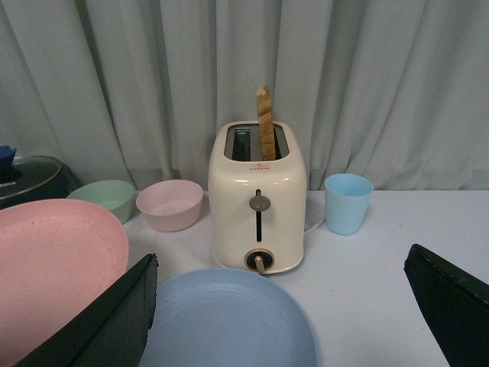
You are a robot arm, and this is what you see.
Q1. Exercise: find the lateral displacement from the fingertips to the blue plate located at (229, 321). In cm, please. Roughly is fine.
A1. Just about 3 cm to the left.

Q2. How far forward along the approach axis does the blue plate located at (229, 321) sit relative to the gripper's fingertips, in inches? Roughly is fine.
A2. The blue plate located at (229, 321) is 6 in ahead.

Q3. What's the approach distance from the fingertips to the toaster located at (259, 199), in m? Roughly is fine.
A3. 0.21 m more.

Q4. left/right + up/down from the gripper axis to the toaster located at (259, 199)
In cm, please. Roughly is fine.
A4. The alignment correction needed for the toaster located at (259, 199) in the end effector's frame is 1 cm to the right and 11 cm down.

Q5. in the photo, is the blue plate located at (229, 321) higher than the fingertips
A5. No.

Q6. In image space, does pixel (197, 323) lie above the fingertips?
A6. No.

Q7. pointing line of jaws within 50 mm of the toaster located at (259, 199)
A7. no

